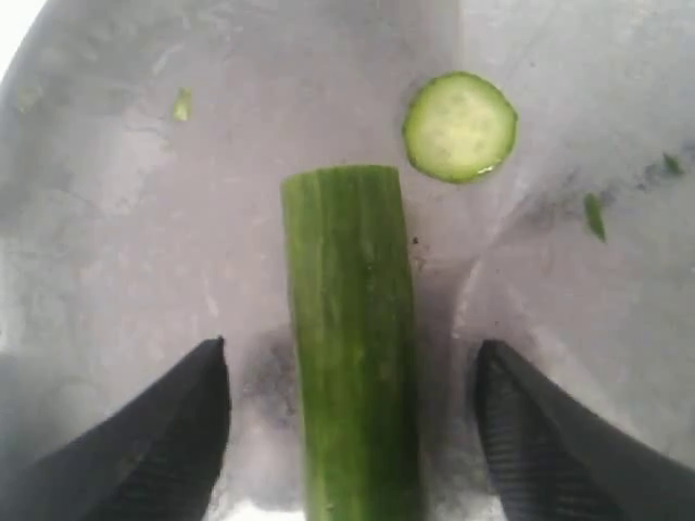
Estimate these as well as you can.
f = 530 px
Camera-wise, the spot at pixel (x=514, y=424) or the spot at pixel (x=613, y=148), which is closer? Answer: the spot at pixel (x=514, y=424)
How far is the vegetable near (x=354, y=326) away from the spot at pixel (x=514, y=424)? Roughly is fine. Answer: 0.04 m
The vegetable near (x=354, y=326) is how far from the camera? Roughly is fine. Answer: 0.11 m
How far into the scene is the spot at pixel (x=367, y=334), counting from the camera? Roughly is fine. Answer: 0.11 m
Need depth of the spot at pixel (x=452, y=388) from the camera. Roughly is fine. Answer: 0.13 m
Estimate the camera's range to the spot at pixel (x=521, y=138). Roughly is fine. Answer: 0.13 m
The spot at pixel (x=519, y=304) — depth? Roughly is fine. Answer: 0.13 m
